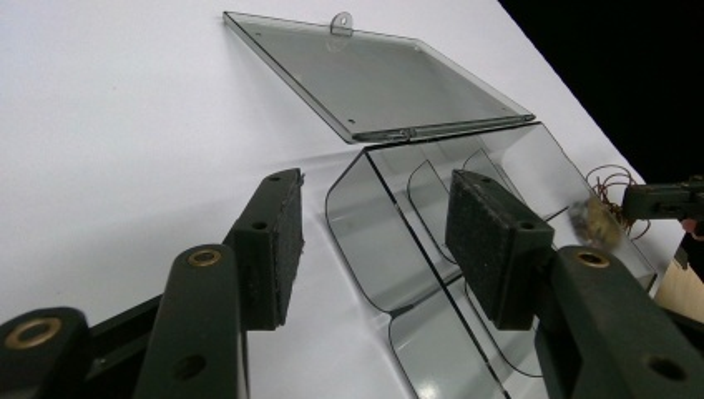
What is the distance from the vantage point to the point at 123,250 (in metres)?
0.120

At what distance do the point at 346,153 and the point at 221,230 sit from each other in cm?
8.6

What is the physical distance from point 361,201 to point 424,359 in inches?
2.60

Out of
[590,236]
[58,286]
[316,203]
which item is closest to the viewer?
[58,286]

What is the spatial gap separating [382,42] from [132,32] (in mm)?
184

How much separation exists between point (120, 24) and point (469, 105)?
0.646ft

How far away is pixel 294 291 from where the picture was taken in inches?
5.69

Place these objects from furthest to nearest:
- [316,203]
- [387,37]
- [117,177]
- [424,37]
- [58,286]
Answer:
[424,37] > [387,37] > [316,203] > [117,177] > [58,286]

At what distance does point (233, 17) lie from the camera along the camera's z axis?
8.02 inches

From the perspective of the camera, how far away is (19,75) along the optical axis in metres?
0.131

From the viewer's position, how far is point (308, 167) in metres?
0.182

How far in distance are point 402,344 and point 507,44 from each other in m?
0.469

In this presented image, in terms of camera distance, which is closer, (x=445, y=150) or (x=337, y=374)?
(x=337, y=374)

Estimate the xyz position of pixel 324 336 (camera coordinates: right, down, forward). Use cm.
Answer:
(-1.0, 5.4, 14.1)

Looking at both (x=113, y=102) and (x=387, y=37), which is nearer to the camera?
(x=113, y=102)

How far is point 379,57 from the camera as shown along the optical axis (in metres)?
0.256

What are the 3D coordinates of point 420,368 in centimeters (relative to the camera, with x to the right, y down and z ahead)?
(2.8, 6.7, 14.1)

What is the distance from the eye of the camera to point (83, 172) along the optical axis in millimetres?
126

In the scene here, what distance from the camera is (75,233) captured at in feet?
0.379

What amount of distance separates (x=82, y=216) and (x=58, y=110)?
0.148ft

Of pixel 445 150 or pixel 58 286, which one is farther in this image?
pixel 445 150

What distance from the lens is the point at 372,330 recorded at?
0.154m

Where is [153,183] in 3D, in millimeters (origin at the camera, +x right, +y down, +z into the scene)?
(-75, -6, 137)
